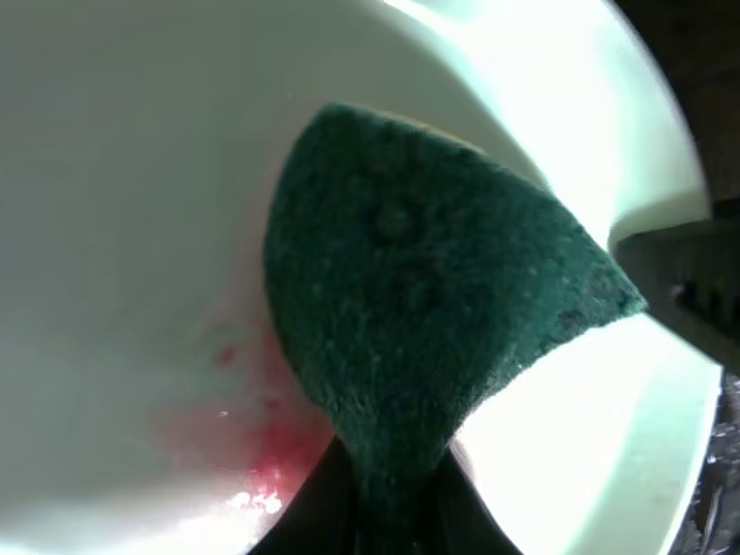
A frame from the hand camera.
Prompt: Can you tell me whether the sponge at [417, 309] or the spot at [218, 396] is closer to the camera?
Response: The sponge at [417, 309].

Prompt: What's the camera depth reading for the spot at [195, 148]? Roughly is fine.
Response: 88 millimetres.

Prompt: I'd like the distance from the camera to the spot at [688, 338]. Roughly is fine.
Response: 104 millimetres.

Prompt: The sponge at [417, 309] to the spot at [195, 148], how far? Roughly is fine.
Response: 48 millimetres.

